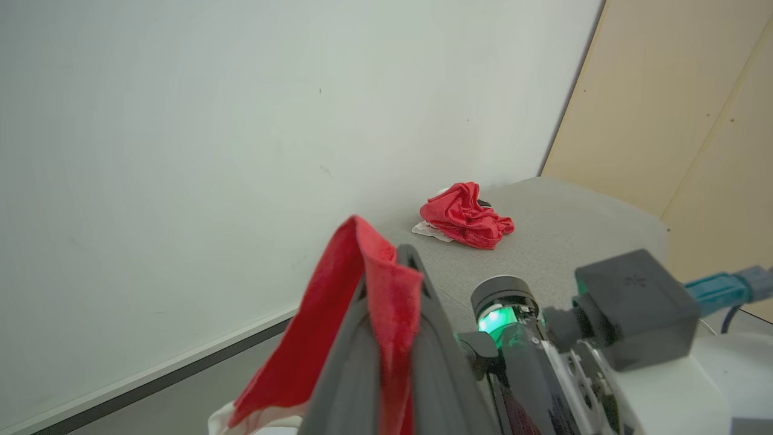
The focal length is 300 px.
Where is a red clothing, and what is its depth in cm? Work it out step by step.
Location: (468, 222)
Opposite edges: (442, 193), (494, 246)
Apparent size = sqrt((494 - 442)^2 + (246 - 193)^2) = 74 px
Real size: about 14.9 cm
Distance from the camera = focal length * real size / apparent size = 300 * 14.9 / 74 = 60.4 cm
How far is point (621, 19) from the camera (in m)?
1.19
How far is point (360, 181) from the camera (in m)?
0.77
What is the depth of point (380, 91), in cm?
69.1
